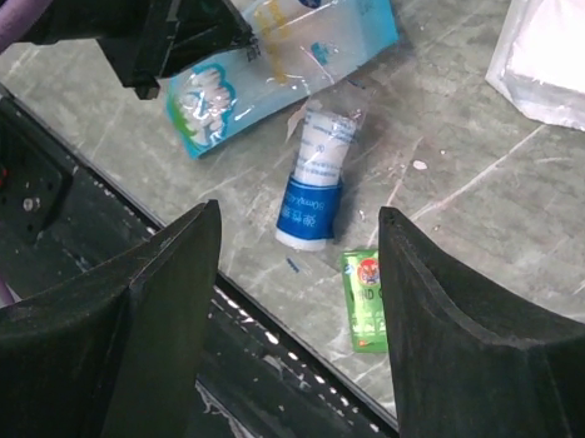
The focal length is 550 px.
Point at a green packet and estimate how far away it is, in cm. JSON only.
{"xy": [360, 263], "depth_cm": 31.1}
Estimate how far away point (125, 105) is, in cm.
42.0
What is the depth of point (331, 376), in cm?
33.7
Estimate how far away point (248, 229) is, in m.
0.37
